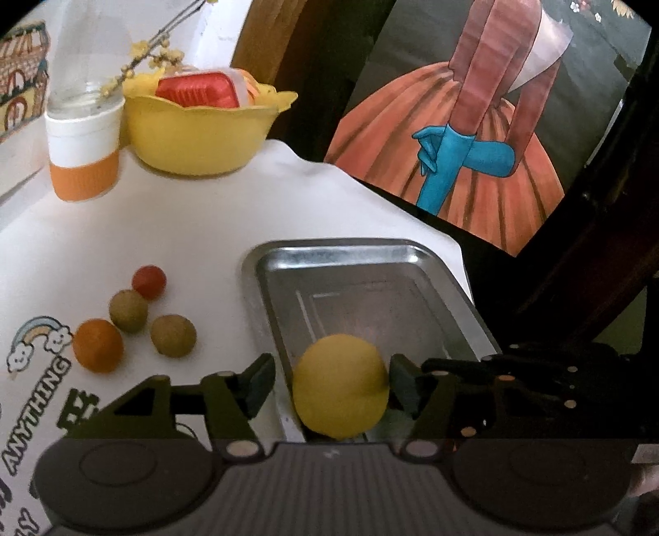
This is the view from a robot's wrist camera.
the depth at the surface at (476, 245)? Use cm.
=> 75 centimeters.
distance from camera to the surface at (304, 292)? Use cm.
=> 24 centimeters.
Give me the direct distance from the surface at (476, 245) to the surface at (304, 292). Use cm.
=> 66 centimeters.
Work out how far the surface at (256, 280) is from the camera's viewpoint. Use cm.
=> 22 centimeters.
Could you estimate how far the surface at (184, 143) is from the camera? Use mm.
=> 244 millimeters.
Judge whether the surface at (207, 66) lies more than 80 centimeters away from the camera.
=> No.
